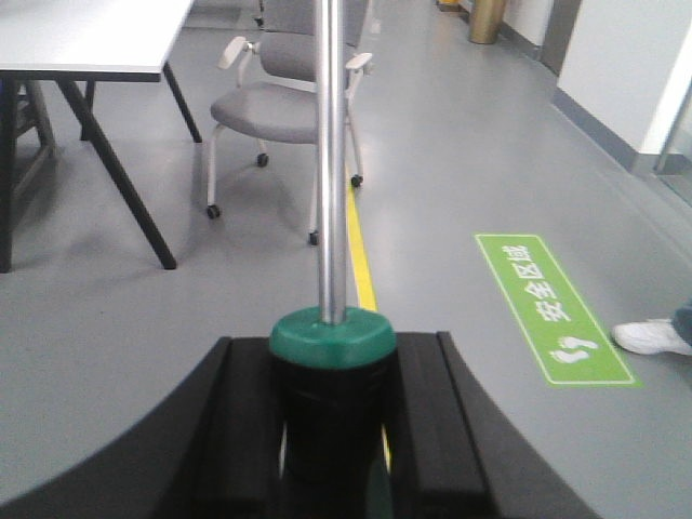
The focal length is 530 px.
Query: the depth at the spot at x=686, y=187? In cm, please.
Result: I'd say 242.3 cm.
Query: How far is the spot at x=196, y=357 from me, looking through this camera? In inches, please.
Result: The camera is 60.1 in from the spot at x=196, y=357.
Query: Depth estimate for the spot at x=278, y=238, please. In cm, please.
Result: The spot at x=278, y=238 sits about 203.2 cm away.
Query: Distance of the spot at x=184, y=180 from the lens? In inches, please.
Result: Approximately 92.5 in.
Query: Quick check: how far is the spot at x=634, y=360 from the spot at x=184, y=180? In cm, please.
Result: It comes to 183.4 cm.
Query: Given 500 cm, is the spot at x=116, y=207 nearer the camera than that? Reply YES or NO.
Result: YES
